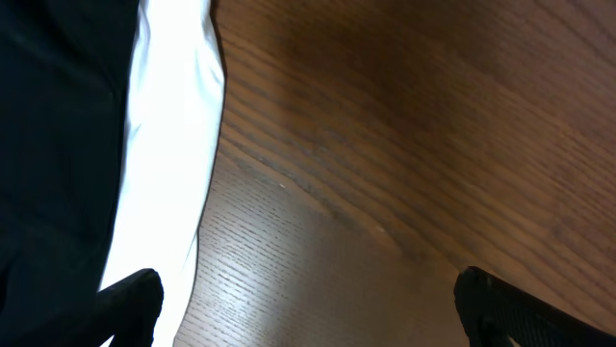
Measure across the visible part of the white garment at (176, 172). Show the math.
Physical size ≈ 5.8 cm
Endpoints: (124, 165), (210, 177)
Size in pixels = √((210 − 124)² + (177 − 165)²) = 87 px
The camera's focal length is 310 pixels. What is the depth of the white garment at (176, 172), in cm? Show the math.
Distance = focal length × physical size / size in pixels = 310 × 5.8 / 87 = 20.7 cm
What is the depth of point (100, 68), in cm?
19.7
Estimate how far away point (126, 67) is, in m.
0.201
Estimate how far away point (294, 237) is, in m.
0.233
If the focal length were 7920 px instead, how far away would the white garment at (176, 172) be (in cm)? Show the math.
Distance = focal length × physical size / size in pixels = 7920 × 5.8 / 87 = 528.0 cm
